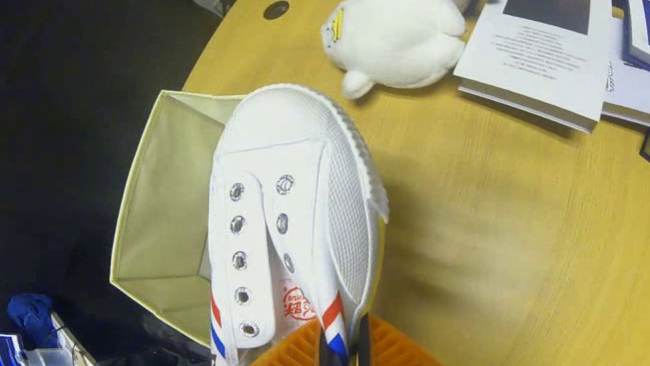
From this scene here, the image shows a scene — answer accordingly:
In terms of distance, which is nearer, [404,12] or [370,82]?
[404,12]

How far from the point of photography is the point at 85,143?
765 mm

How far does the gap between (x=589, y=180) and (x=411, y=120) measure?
0.806ft

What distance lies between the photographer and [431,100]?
40.3 cm

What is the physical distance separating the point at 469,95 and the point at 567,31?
0.555 feet

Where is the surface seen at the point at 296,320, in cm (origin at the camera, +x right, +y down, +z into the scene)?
(-1.4, 6.9, 13.3)

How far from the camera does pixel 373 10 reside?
335 millimetres

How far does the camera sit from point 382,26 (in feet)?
1.093

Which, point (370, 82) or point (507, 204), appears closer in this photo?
point (507, 204)

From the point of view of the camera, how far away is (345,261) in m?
0.123

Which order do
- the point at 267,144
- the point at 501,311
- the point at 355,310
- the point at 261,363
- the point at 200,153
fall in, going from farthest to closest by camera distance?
the point at 200,153, the point at 501,311, the point at 267,144, the point at 355,310, the point at 261,363

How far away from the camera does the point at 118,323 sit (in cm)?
101.2

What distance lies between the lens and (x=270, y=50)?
0.547 m

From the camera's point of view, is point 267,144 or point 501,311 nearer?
point 267,144

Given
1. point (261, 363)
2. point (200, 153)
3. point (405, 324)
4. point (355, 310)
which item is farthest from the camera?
point (200, 153)

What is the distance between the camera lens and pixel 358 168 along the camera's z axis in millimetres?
129

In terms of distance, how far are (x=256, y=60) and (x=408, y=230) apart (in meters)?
0.432

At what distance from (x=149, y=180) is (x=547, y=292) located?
0.500 m

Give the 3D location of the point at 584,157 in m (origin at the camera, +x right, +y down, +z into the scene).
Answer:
(0.309, -0.038, 0.302)

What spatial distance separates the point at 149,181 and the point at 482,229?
404mm

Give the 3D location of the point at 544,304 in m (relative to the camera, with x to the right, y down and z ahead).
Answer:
(0.254, 0.162, 0.295)

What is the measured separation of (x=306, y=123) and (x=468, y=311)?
1.091 feet

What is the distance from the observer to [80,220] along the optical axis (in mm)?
811
